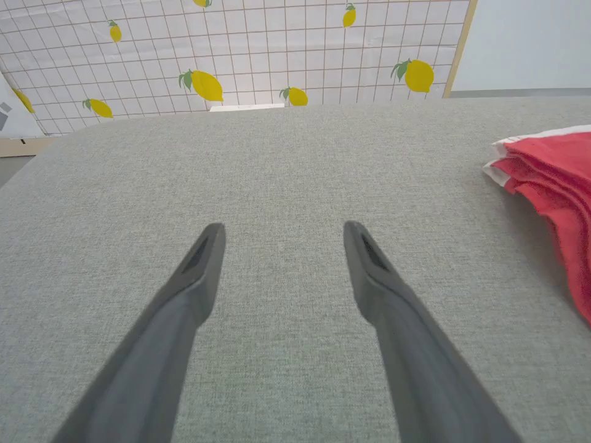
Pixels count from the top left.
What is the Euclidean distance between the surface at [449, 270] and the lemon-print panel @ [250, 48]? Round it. Roughly 30in.
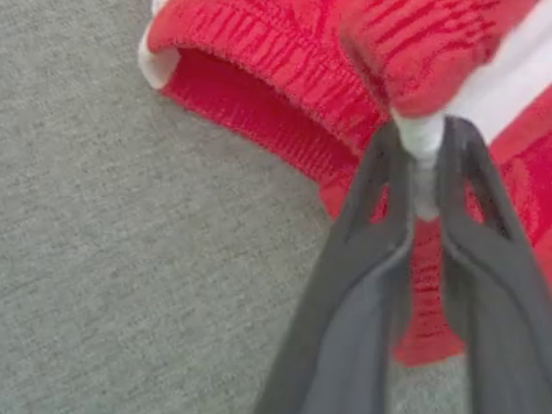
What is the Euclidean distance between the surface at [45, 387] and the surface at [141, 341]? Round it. Roughly 1in.
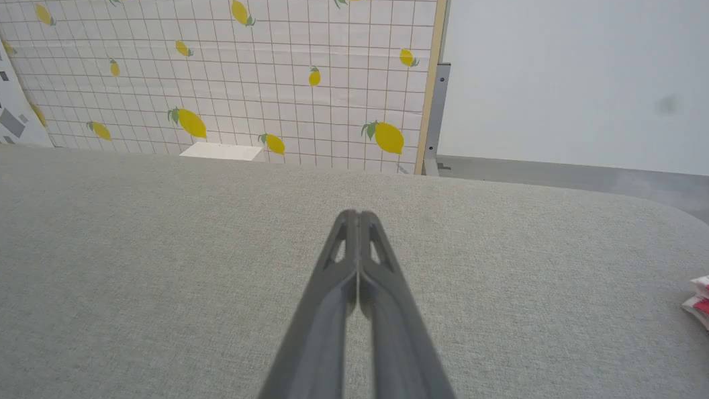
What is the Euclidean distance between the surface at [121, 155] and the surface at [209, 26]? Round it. Roughly 20in.
